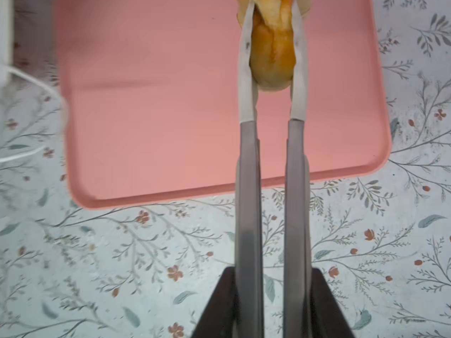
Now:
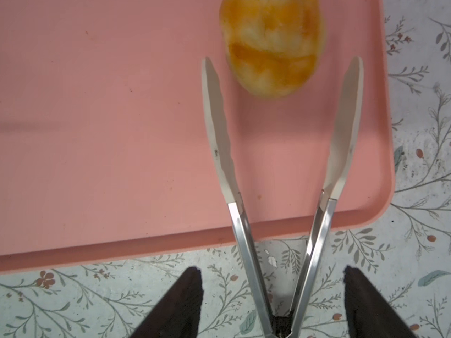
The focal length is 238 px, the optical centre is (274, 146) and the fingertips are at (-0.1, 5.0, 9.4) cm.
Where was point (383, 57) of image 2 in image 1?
[377, 53]
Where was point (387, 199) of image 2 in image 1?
[386, 154]
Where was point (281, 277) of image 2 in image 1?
[309, 218]
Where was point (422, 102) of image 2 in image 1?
[410, 85]
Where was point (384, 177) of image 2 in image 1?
[384, 138]
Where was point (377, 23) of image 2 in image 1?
[372, 32]
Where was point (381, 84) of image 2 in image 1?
[377, 73]
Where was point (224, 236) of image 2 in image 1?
[265, 184]
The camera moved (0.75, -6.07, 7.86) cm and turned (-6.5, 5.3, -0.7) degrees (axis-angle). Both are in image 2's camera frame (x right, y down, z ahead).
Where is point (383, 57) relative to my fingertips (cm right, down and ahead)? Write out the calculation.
Same point in image 1: (377, 53)
Lens distortion: small, but non-square pixels can throw off triangulation
Depth ~ 18.4 cm
Right of the camera ~ 8.5 cm
Down from the camera ~ -6.4 cm
From the fingertips = (right, down, depth) - fingertips = (8.5, -6.4, 18.4) - (-0.1, 5.0, 9.4) = (8.6, -11.4, 9.0) cm
Between the fingers? no
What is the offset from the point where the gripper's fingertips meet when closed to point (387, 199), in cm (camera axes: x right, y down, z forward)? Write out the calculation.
Same point in image 1: (386, 154)
Lens distortion: small
Without the rotation = (386, 154) rotated by (6.5, -5.3, 0.7) degrees = (360, 128)
Parallax in y = 128 - 199 = -71 px
Pixels from centre = 128 - 146 = -18 px
Depth = (focal length * move down - pixels from centre * move ahead) / parallax = (238 * (-6.07) - (-18) * 7.86) / (-71) = (-1444.66 - (-141.48)) / (-71) = -1303.18 / (-71) = 18.4 cm
Right of the camera ~ 8.7 cm
Down from the camera ~ 3.8 cm
From the fingertips = (right, down, depth) - fingertips = (8.7, 3.8, 18.4) - (-0.1, 5.0, 9.4) = (8.8, -1.2, 9.0) cm
Between the fingers? no
